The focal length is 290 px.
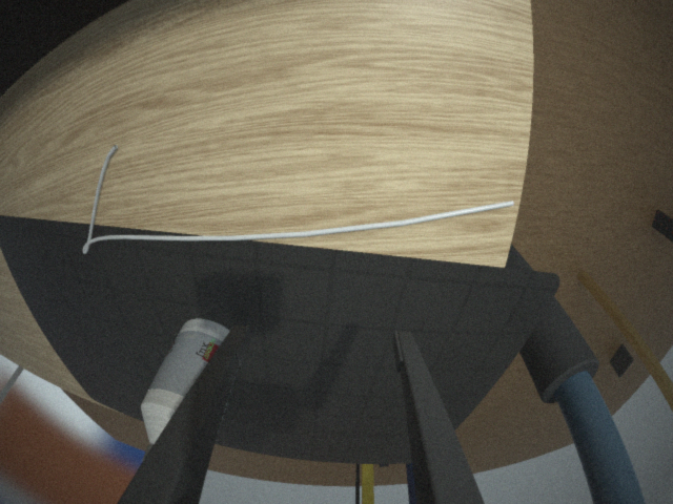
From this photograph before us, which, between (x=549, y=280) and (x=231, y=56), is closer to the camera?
(x=231, y=56)

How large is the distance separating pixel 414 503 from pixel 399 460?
6.064 feet

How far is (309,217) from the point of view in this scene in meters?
0.18

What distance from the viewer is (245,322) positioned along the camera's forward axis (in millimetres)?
228

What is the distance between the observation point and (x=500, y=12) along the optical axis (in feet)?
0.35

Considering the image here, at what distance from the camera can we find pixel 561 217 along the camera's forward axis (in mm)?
1129

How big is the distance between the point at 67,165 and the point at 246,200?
0.17 meters

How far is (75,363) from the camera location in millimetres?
321

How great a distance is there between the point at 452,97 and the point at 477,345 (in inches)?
8.22

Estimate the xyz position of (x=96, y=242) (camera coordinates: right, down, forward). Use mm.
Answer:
(-210, -9, 194)

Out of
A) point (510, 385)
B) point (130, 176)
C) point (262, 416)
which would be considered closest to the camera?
point (130, 176)

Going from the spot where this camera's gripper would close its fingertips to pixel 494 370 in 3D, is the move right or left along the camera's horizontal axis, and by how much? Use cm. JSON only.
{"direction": "right", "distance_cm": 17.3}

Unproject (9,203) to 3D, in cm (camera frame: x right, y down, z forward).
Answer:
(-36.7, -5.5, 17.4)

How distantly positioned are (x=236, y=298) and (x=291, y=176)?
10.8 cm

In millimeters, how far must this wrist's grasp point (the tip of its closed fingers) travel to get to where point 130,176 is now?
168

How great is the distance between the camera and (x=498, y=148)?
0.15 m

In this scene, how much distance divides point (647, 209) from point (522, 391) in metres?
1.72

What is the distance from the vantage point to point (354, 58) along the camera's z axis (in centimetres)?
12.9

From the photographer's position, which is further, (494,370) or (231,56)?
(494,370)

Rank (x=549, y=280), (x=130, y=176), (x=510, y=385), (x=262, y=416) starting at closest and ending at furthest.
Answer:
(x=130, y=176) < (x=549, y=280) < (x=262, y=416) < (x=510, y=385)

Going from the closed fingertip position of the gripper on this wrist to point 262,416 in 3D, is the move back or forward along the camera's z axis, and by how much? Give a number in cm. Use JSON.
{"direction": "forward", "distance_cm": 17.8}

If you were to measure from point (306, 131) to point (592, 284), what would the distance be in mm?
1779

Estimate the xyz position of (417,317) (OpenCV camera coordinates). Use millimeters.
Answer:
(64, 51, 218)

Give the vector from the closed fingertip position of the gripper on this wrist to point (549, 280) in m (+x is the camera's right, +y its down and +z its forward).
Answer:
(0.184, -0.017, 0.056)

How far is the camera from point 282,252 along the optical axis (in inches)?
7.54

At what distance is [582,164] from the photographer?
3.216ft

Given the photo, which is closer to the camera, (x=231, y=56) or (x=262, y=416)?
(x=231, y=56)
